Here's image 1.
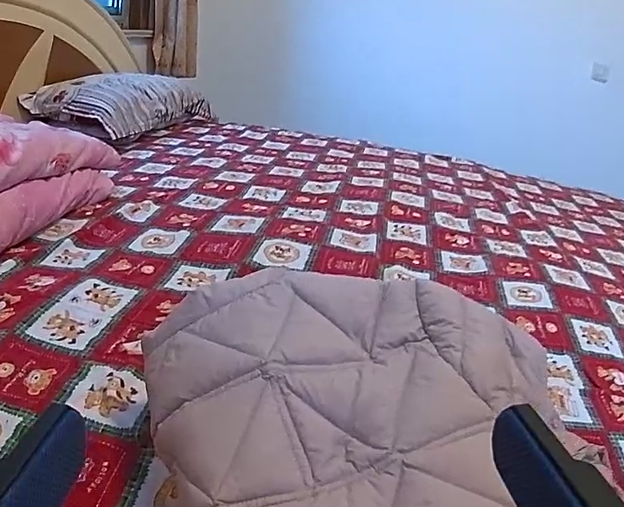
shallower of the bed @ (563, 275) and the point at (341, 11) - the bed @ (563, 275)
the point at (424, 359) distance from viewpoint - 0.32 m
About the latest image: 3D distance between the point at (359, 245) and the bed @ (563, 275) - 0.37 m
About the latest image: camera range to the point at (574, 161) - 2.25 m
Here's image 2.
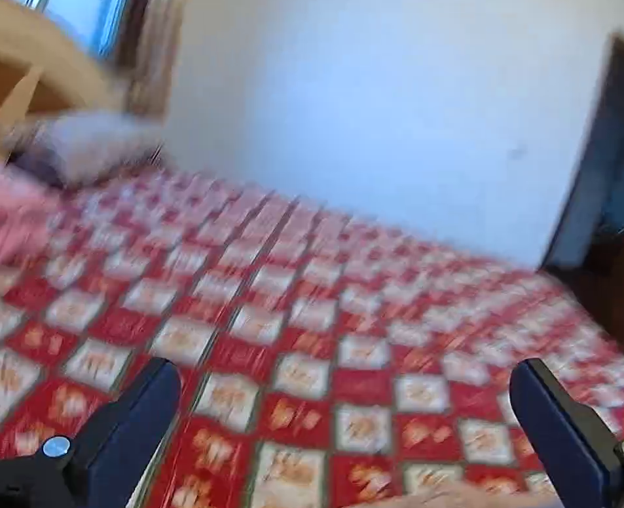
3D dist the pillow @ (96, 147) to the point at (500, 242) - 2.20 m
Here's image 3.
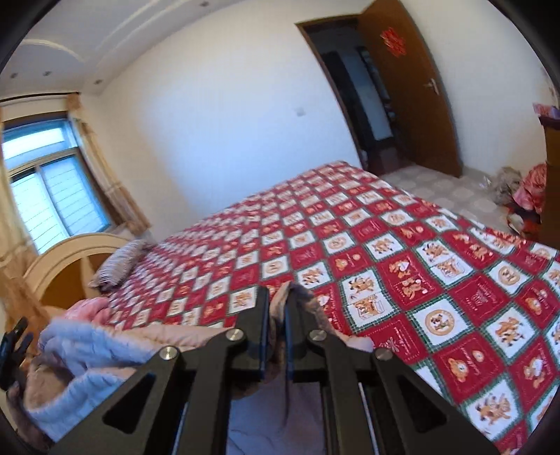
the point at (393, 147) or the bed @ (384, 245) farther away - the point at (393, 147)
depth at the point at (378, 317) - 0.33 m
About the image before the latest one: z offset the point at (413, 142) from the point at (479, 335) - 1.32 m
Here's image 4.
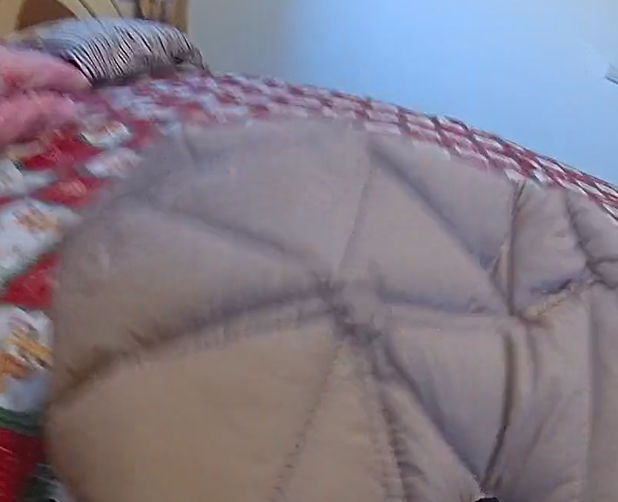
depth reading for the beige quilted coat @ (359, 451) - 0.10 m
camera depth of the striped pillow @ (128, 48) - 1.09 m
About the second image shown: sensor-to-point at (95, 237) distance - 0.80 m
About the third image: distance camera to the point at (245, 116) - 1.94 m
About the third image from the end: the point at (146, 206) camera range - 1.07 m
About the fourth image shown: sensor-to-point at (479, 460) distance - 0.11 m
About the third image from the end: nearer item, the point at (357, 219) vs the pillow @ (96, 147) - the pillow @ (96, 147)
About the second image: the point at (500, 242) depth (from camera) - 2.29 m
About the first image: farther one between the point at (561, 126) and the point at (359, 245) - the point at (561, 126)
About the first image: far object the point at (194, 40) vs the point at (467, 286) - the point at (194, 40)
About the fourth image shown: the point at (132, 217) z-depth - 0.14 m
